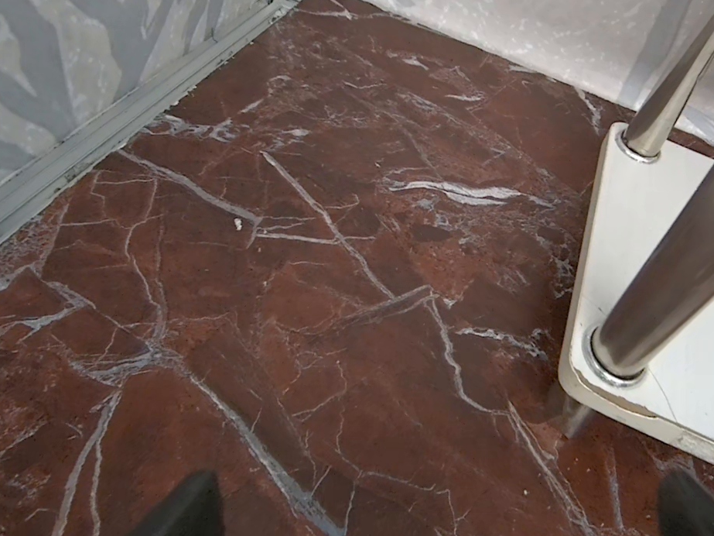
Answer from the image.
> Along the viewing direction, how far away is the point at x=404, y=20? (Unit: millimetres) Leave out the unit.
494
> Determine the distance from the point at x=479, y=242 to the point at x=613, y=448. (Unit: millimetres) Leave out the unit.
140
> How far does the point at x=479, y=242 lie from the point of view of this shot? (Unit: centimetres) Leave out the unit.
34.5
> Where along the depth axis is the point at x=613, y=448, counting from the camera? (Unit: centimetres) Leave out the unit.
27.4
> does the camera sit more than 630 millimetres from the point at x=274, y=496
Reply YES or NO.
NO.
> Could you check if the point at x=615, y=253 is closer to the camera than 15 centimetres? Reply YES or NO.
NO.
